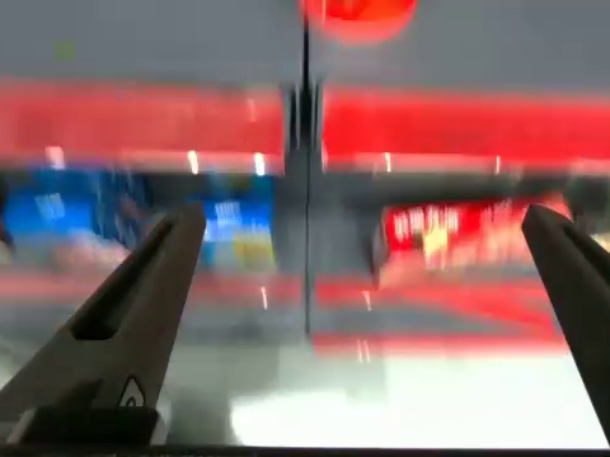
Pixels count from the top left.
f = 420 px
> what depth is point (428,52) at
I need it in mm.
Roughly 206 millimeters
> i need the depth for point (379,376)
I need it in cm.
Roughly 83.4 centimeters
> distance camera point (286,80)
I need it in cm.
Roughly 20.6 centimeters
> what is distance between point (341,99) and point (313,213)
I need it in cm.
Roughly 36.0 centimeters
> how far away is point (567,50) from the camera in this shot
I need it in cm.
Roughly 20.5 centimeters
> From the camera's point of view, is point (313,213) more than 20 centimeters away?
Yes
